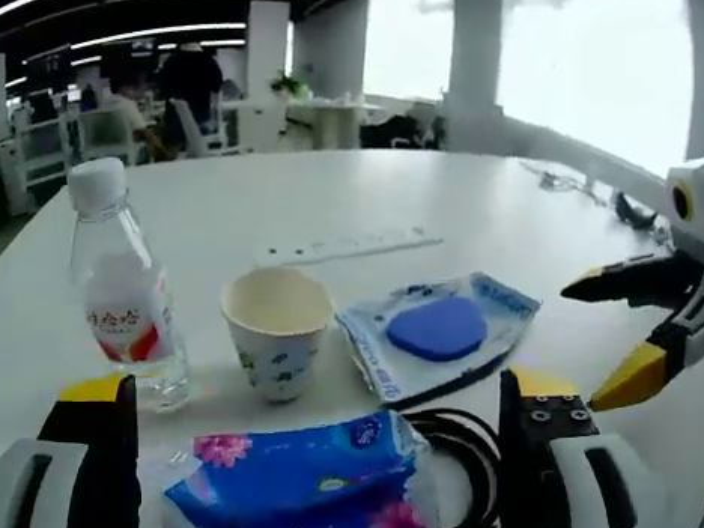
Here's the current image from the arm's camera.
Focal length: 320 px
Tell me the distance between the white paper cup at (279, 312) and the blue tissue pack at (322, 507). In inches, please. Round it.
6 in
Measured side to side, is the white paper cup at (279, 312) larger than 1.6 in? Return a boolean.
true
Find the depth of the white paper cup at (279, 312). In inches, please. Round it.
9 in
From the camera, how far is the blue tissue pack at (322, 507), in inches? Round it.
5 in
